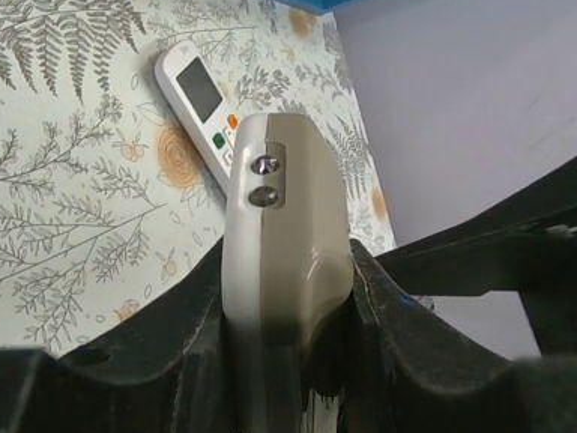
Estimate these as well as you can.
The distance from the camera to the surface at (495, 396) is 4.0 centimetres.
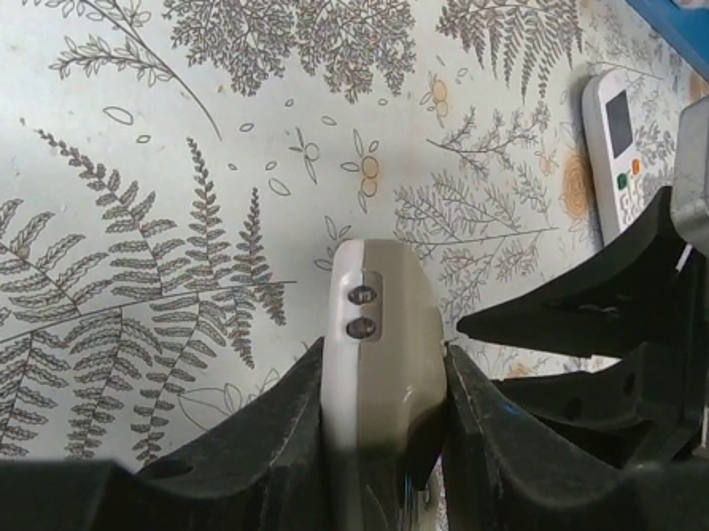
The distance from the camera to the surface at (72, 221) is 17.3 centimetres.
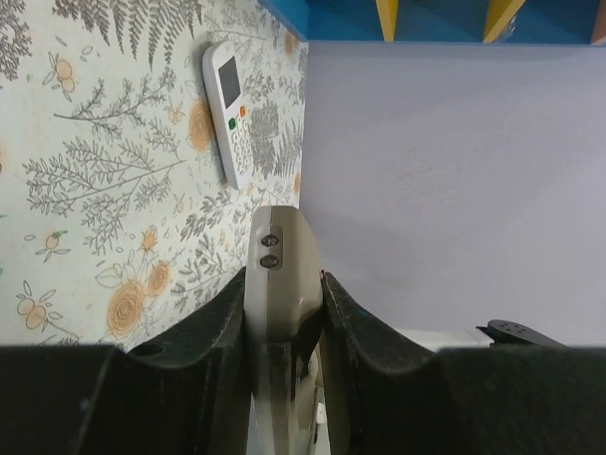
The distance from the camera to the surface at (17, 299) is 19.5 centimetres.
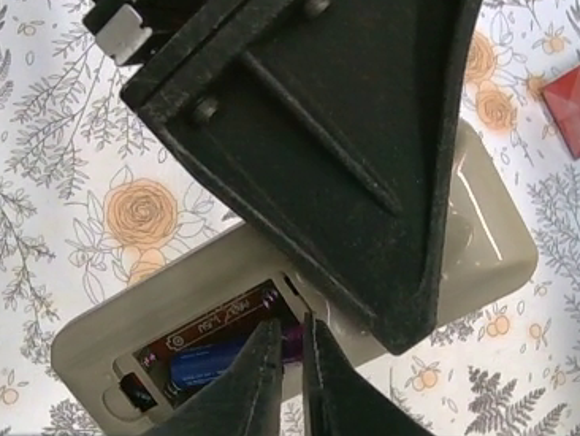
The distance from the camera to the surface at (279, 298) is 15.6 centimetres.
